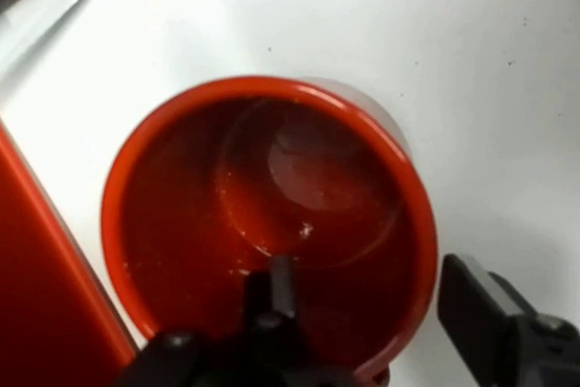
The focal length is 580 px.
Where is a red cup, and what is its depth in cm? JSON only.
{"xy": [263, 171], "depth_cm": 21.1}
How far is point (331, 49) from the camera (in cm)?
20.4
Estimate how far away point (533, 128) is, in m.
0.19
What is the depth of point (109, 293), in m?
0.26
